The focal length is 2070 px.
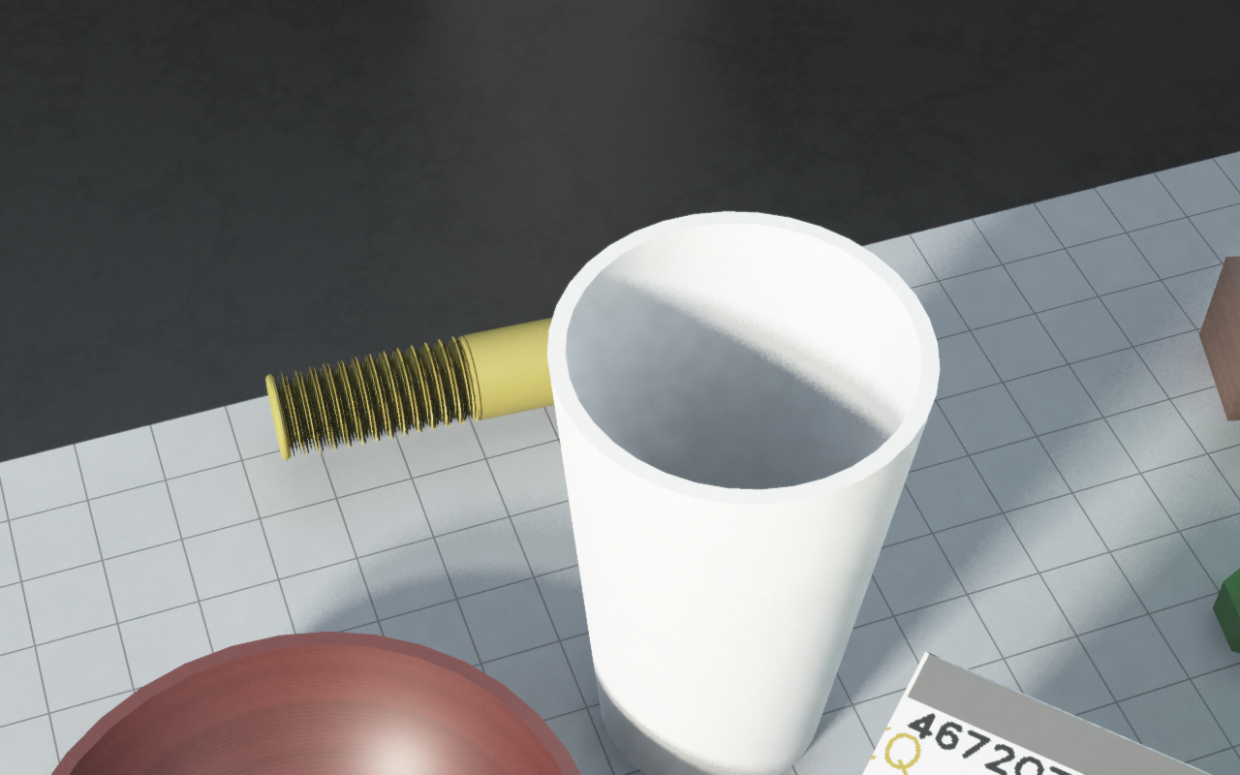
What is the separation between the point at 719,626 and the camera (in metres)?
0.357

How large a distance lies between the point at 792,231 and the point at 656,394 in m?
0.045

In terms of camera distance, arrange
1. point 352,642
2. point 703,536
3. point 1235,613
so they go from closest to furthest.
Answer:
1. point 703,536
2. point 352,642
3. point 1235,613

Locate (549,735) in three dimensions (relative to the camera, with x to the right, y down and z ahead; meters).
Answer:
(-0.013, 0.065, 0.385)

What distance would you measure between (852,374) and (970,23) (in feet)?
5.007

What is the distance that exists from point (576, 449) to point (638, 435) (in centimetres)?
5.5

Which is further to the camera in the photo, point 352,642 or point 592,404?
point 352,642

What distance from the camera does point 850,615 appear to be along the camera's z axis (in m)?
0.376

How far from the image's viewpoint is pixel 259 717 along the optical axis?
40.1cm

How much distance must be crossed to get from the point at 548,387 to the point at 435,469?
3.2cm

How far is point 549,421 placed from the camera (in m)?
0.475

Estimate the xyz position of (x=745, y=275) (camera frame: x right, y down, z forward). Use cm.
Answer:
(2.3, -2.0, 37.4)

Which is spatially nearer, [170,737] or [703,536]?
[703,536]

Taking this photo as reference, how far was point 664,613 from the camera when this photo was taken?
35.9cm

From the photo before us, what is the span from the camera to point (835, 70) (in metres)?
1.799

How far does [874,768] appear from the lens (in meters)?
0.335

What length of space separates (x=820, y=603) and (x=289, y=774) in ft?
0.378

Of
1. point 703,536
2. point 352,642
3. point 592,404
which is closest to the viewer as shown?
point 703,536

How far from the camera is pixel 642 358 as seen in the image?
38.2 cm

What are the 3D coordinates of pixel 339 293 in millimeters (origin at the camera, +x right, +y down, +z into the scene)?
(-219, -74, 1615)

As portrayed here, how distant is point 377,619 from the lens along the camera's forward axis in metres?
0.439

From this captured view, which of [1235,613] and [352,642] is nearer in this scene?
[352,642]

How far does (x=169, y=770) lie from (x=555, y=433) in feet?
0.404
